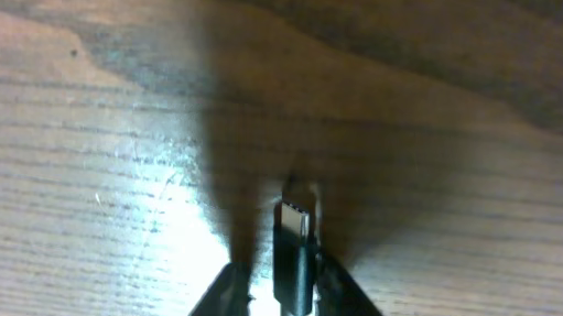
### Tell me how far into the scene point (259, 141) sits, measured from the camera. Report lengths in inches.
3.2

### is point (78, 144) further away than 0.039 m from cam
Yes

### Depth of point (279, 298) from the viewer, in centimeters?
9.4

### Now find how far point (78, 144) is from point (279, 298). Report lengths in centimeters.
6.4

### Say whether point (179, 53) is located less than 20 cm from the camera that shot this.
Yes

